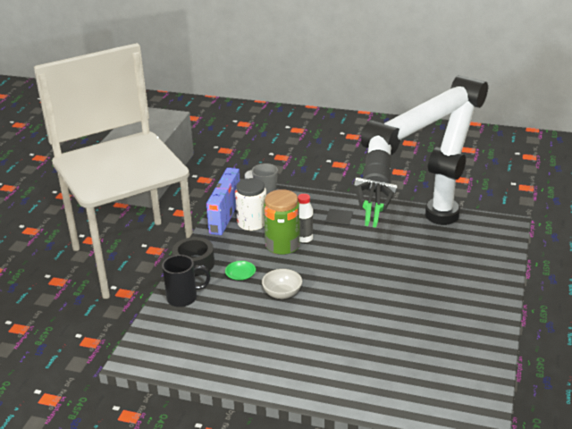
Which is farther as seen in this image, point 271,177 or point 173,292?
point 271,177

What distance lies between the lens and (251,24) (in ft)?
15.123

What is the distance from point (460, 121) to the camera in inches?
85.49

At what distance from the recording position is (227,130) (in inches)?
179.73

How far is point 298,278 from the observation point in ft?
6.723

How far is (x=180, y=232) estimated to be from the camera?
148.30 inches

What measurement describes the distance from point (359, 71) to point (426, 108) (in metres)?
2.516

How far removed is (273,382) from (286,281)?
334mm

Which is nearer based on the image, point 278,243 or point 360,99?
point 278,243

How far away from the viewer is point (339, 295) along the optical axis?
2033 millimetres

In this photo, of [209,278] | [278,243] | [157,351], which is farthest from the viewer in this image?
[278,243]

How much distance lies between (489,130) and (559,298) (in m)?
1.398

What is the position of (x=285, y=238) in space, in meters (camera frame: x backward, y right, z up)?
(-2.140, -0.001, -0.060)

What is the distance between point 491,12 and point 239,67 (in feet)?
4.593

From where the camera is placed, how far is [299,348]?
1.883 m

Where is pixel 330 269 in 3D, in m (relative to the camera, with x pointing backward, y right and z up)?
(-2.119, 0.110, -0.137)

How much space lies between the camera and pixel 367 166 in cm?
201.0

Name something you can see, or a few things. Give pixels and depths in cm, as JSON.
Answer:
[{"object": "box", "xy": [222, 202], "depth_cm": 223.1}]
